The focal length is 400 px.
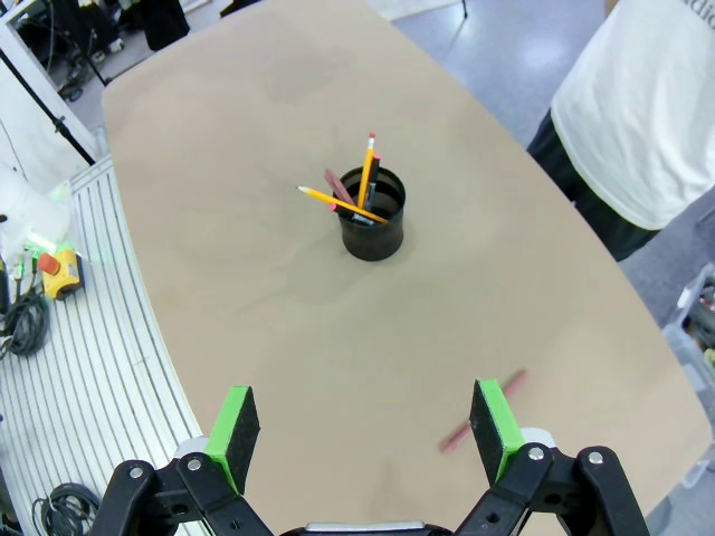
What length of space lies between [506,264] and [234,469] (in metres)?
0.473

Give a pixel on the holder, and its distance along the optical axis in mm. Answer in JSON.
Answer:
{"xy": [373, 240], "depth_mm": 477}

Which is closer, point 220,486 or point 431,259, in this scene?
point 220,486

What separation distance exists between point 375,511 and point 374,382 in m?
0.158

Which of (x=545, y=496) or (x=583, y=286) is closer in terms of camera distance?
(x=545, y=496)

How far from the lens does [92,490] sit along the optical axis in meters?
0.559

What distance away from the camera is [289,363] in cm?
49.0

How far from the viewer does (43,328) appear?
0.666m

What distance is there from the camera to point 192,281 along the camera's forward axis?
0.540 meters

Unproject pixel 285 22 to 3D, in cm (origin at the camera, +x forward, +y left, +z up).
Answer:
(73.4, 15.3, 53.7)

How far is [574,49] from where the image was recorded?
6.367 ft

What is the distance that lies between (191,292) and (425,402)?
1.128ft

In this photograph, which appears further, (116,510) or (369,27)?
(369,27)

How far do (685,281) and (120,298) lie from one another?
200.2 centimetres

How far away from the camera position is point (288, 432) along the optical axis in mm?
461

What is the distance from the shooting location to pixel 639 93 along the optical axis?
0.457 metres

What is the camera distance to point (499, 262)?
1.688 ft

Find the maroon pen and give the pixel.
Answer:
(461, 432)

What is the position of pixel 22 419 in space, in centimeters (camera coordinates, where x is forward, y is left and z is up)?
(61.2, 71.1, -30.2)
